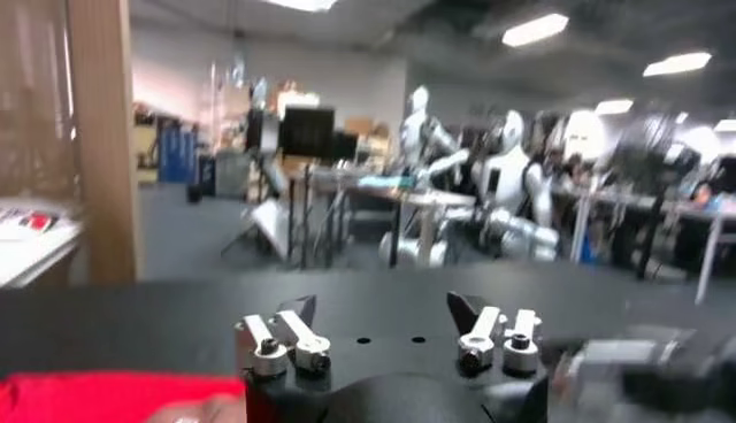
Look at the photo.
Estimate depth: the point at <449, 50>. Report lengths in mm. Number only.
6689
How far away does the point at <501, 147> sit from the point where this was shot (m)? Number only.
2.167
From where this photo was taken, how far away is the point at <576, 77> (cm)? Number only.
643.2
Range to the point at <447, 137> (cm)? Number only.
301.5
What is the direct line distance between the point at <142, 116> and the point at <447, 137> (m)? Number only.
5.855
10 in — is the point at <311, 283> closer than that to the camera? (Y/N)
N
